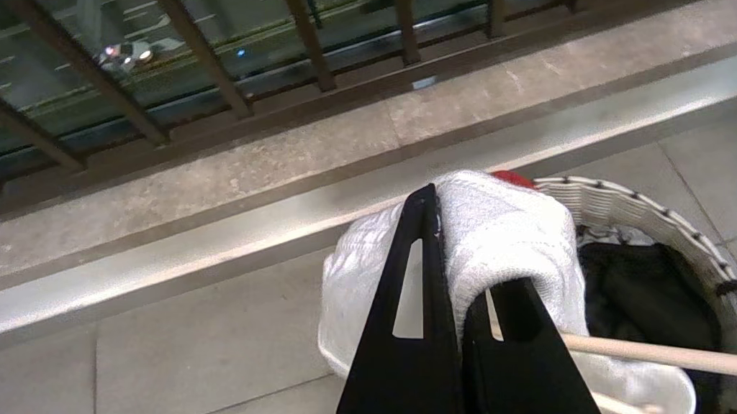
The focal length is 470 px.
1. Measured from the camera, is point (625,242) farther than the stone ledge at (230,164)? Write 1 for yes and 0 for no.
0
